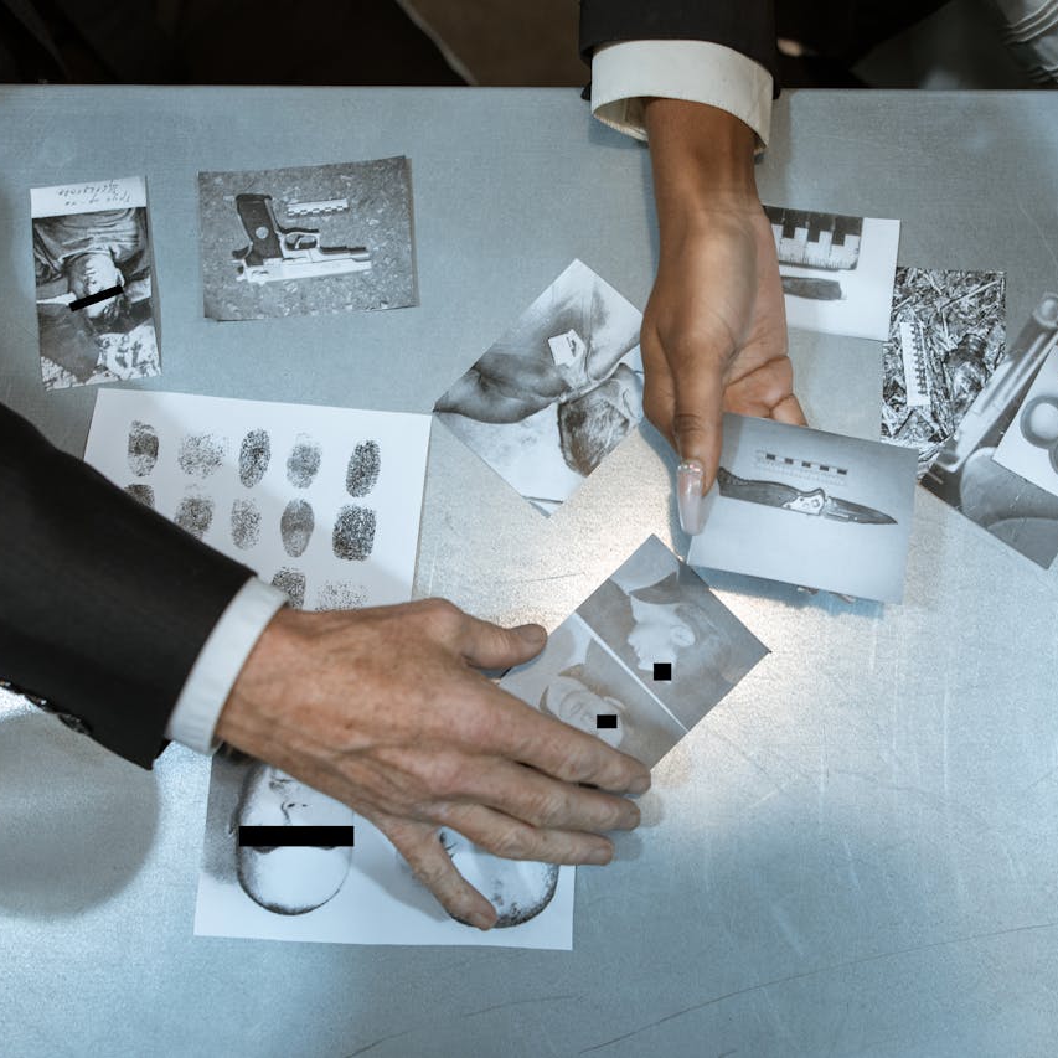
Operator: Can you estimate how far the white shirt cuff at pixel (679, 81) is from the fingerprint card at pixel (277, 488)?
Robot: 30.3 cm
Operator: How wide does the photo of face at pixel (672, 633) measure?
Robot: 8.5 cm
Operator: From end to end, how long is the white shirt cuff at pixel (679, 81)?
Robot: 9.4 cm
